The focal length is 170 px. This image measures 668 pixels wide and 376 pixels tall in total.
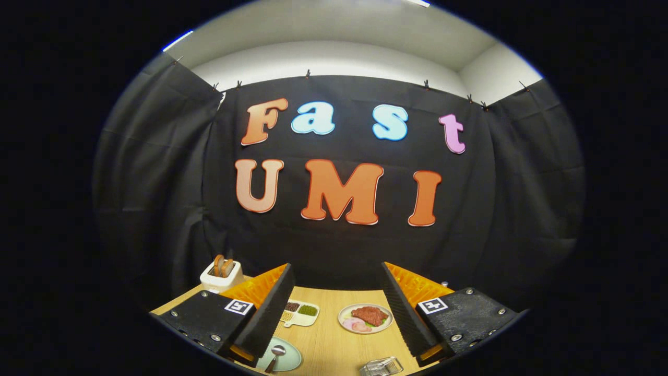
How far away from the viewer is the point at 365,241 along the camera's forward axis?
0.78 metres

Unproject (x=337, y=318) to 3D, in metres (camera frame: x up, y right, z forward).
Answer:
(-0.522, -0.003, 0.471)

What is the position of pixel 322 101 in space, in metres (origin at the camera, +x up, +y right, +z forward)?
(0.570, -0.085, 0.784)

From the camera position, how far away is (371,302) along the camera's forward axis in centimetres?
58.9

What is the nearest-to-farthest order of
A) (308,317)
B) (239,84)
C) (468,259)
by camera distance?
1. (308,317)
2. (468,259)
3. (239,84)

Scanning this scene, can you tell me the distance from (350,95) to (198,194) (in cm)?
112.4

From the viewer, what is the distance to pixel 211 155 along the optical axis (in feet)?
2.74

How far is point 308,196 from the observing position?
31.22 inches

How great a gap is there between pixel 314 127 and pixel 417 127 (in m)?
0.53

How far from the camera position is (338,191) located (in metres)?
0.78

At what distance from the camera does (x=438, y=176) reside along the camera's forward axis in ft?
2.45

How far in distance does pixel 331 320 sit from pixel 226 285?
0.39 m

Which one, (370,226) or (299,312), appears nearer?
(299,312)

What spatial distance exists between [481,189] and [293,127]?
111.0 centimetres

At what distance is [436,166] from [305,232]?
755mm

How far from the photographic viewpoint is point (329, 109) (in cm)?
77.9

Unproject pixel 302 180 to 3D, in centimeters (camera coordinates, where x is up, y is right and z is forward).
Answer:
(7.8, -16.7, 79.4)

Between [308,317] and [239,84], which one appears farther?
[239,84]

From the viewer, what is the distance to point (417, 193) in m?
0.76

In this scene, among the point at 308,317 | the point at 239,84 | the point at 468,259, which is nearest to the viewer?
the point at 308,317

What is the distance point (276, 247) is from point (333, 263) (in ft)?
1.02

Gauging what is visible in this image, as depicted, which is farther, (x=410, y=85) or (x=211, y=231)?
(x=211, y=231)

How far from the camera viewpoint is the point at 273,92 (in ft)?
2.65
